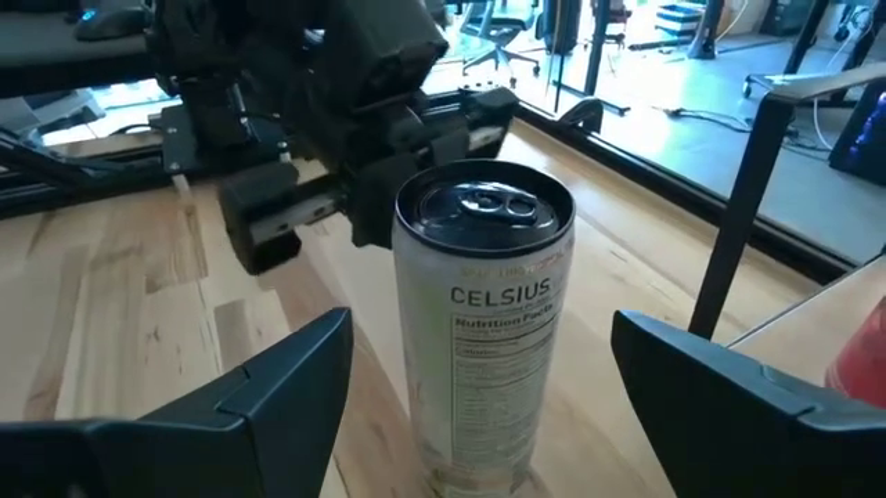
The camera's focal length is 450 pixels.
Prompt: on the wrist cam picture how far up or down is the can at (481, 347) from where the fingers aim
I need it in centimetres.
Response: Looks like 2.3 cm down.

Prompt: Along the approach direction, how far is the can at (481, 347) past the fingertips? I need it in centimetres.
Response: Close to 2.7 cm.

